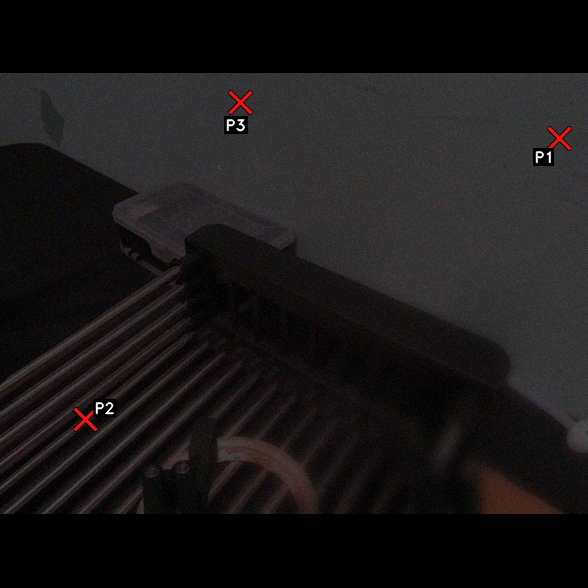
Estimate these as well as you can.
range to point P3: 36.3 cm
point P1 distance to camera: 22.5 cm
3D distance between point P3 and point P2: 26.7 cm
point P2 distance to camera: 27.6 cm
